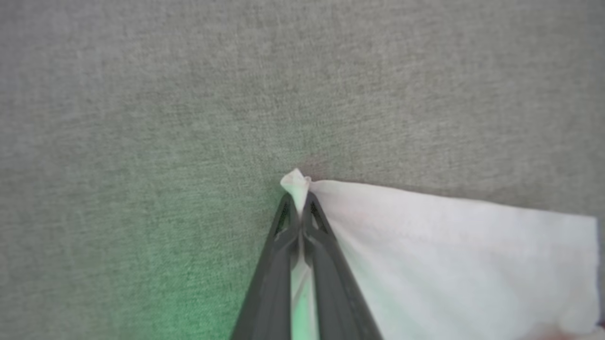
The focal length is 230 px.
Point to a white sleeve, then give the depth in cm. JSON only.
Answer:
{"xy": [449, 255], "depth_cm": 9.7}

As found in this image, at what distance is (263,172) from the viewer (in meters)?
0.101

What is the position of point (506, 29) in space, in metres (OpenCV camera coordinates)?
(0.093, -0.060, 0.101)

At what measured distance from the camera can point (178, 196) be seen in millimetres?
97

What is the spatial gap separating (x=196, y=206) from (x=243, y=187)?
0.021m

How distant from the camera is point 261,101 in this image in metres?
0.099

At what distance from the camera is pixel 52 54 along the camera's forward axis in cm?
8.8

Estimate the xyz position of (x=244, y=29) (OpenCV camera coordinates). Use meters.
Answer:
(-0.024, -0.056, 0.098)

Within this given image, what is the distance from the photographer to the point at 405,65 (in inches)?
3.94

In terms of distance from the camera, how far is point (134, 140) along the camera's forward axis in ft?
0.309

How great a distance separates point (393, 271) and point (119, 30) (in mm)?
149

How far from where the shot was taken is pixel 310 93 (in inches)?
3.93

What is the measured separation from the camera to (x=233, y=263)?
0.100 metres

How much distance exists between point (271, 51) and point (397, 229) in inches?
3.62

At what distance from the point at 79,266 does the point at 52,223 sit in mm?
22
